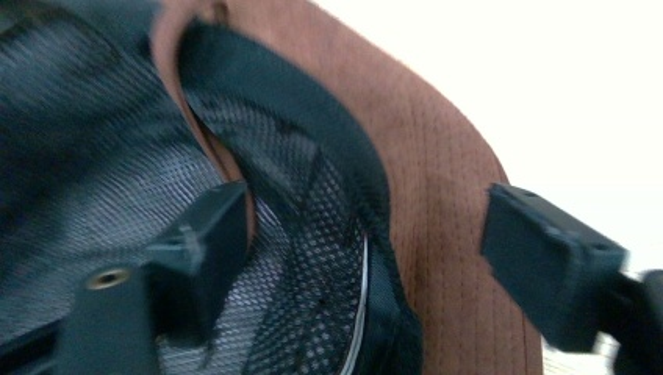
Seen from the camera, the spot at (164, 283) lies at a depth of 67 mm.
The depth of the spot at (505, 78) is 206 mm.
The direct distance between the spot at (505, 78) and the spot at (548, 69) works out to 28 mm.
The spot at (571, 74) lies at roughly 206 mm from the camera.
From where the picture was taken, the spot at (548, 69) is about 208 mm away.
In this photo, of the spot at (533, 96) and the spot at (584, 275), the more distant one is the spot at (533, 96).
